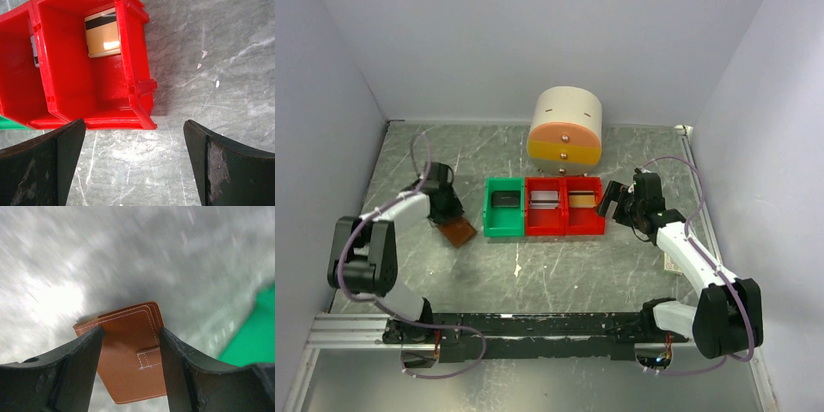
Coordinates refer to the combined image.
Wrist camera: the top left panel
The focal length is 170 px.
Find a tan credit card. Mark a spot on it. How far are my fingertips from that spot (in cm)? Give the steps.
Where the fingertips would meet: pixel (137, 120), depth ≈ 14.9 cm
Tan credit card: pixel (102, 32), depth ≈ 24.2 cm
Forward = object depth − fingertip depth = 24.2 − 14.9 = 9.3 cm
Right of the fingertips ≈ -5.2 cm
Down from the fingertips ≈ -11.7 cm
Distance = √(forward² + right² + down²) = √(9.3² + (-5.2)² + (-11.7)²) = 15.8 cm
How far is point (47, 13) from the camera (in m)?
0.206
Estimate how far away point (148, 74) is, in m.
0.233
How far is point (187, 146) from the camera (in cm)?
13.8
